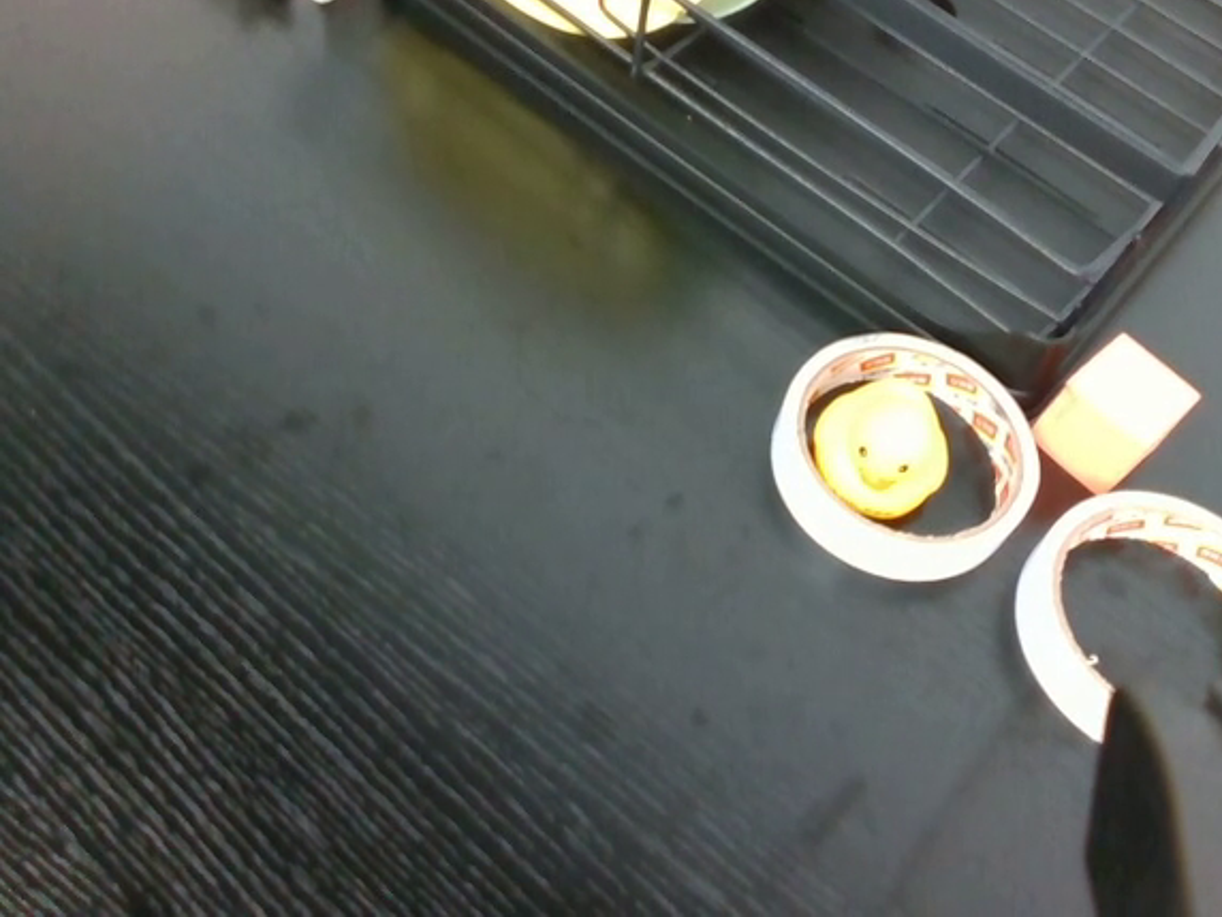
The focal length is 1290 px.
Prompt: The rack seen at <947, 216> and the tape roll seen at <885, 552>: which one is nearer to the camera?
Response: tape roll

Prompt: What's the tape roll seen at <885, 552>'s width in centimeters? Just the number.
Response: 9.1

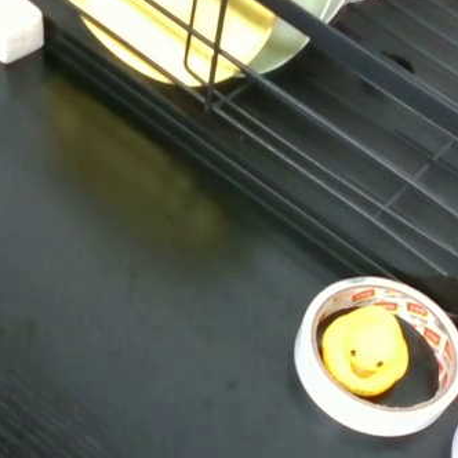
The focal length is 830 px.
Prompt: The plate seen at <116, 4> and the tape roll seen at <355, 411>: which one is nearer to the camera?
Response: tape roll

